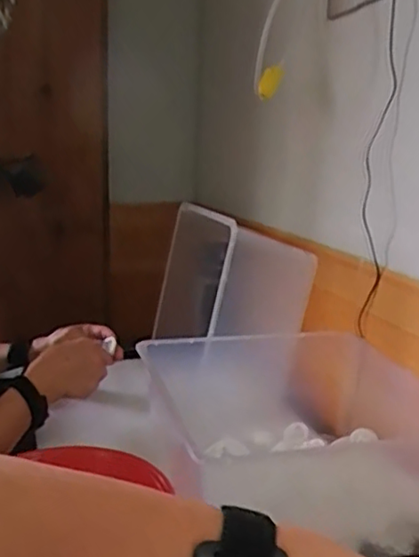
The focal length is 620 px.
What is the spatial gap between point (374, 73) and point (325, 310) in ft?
1.157

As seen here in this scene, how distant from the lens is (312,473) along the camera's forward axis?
0.628m

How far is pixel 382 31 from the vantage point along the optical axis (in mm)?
765

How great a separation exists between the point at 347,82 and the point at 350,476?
526mm

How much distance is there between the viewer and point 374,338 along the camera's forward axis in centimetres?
80.4

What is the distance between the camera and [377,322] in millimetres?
793

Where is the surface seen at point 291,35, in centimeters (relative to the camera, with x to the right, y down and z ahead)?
(12.5, -37.2, 96.9)

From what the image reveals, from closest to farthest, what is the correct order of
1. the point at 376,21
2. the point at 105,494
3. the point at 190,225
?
1. the point at 105,494
2. the point at 376,21
3. the point at 190,225

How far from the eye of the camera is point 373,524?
2.016ft

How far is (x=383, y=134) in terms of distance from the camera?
30.17 inches

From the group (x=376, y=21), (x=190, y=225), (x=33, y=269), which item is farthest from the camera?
(x=33, y=269)

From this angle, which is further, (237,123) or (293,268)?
(237,123)

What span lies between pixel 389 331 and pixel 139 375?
49.5 cm

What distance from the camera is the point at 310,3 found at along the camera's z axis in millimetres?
956

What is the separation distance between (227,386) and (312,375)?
0.119 metres

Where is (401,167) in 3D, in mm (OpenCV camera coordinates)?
(237, -137, 781)

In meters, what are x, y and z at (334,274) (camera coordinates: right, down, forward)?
(0.184, -0.006, 0.928)

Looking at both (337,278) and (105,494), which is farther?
(337,278)

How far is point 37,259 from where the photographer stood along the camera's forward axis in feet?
3.916

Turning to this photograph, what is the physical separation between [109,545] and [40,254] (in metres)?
1.005

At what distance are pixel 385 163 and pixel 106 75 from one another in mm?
683

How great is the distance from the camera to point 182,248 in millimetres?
1070
